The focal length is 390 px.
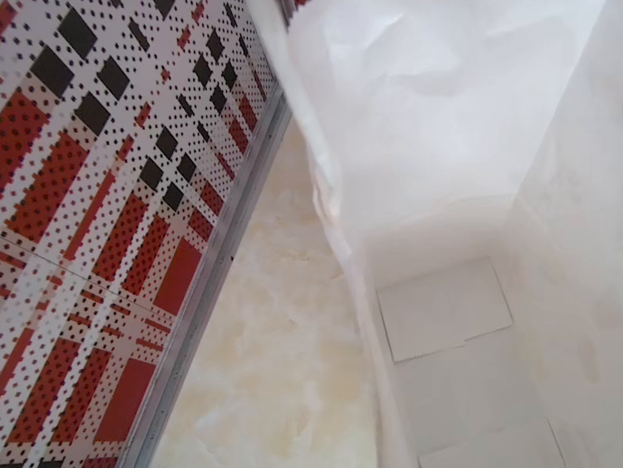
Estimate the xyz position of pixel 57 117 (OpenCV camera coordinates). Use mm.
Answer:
(-154, -66, 301)

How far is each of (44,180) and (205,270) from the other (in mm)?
186

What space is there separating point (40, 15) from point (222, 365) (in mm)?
251

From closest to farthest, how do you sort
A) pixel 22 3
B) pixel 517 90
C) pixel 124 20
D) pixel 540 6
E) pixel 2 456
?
1. pixel 540 6
2. pixel 517 90
3. pixel 22 3
4. pixel 2 456
5. pixel 124 20

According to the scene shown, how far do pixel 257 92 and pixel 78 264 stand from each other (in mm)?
282

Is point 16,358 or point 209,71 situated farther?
point 209,71

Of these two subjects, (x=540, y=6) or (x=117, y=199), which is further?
(x=117, y=199)

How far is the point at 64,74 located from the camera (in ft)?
0.988

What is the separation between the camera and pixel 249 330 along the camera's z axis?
0.371m

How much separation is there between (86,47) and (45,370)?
0.207 meters

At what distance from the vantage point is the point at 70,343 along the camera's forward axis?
0.333m

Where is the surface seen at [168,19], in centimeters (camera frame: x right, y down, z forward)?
(-10.9, -16.1, 37.5)

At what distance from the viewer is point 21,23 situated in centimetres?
27.5

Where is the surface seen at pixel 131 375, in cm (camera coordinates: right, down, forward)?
(-15.8, 12.3, 39.5)

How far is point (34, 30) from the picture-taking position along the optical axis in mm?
282

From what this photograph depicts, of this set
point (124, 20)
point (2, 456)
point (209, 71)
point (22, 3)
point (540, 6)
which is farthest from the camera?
point (209, 71)

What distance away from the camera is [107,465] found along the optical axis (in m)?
0.385

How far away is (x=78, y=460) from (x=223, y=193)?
26.9 cm

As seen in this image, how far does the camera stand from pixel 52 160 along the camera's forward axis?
30.2cm

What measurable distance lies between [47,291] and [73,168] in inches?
3.15

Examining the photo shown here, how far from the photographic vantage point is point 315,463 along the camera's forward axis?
31.1 centimetres

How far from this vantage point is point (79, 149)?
318mm

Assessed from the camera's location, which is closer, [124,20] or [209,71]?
[124,20]
